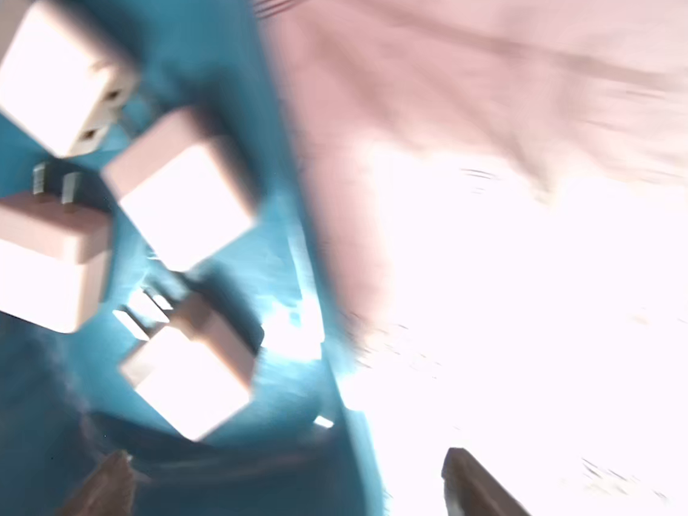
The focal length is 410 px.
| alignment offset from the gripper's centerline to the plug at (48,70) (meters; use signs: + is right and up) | [-0.086, 0.075] |
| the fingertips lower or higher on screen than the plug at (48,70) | lower |
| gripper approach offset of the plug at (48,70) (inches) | 3.6 |
